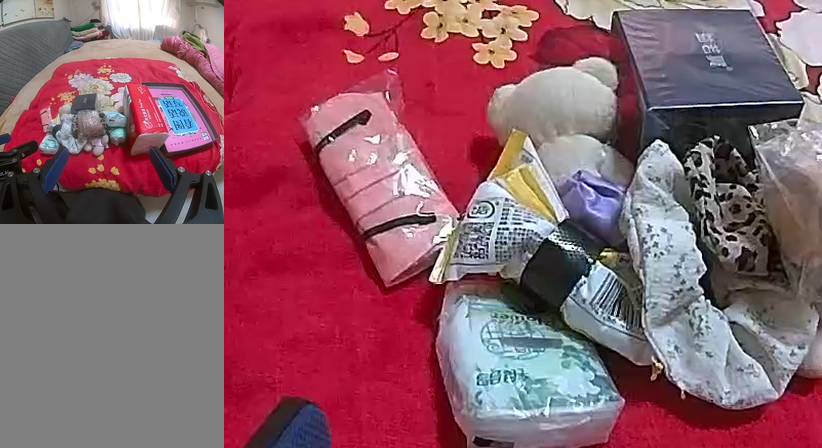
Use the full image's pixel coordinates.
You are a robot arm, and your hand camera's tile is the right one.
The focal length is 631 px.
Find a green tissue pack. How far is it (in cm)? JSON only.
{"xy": [524, 378], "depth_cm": 21.1}
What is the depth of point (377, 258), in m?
0.26
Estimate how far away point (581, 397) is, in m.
0.21
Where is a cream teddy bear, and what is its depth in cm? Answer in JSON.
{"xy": [559, 117], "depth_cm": 27.8}
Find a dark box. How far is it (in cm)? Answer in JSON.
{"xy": [703, 71], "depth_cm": 27.3}
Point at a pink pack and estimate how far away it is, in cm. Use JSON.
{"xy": [377, 178], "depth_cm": 27.2}
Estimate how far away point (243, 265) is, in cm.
25.8
